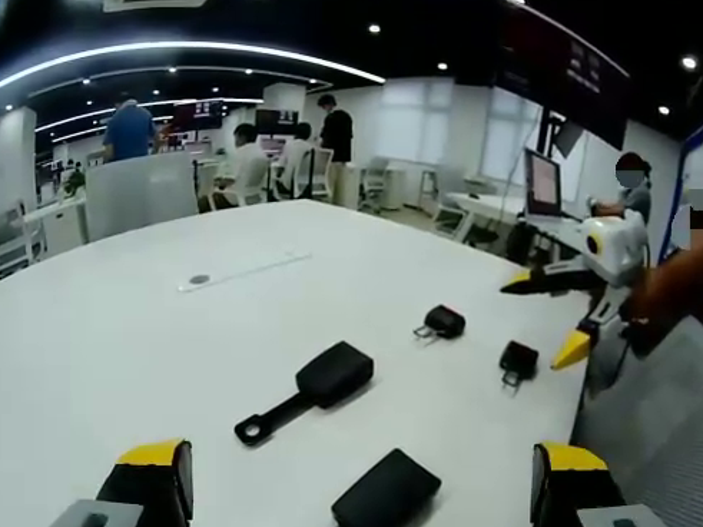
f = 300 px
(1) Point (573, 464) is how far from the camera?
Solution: around 0.06 meters
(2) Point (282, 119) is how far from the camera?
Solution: around 3.77 meters
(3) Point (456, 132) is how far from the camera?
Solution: around 4.11 meters
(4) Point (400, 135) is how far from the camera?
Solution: around 4.77 meters
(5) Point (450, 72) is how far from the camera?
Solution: around 3.91 meters
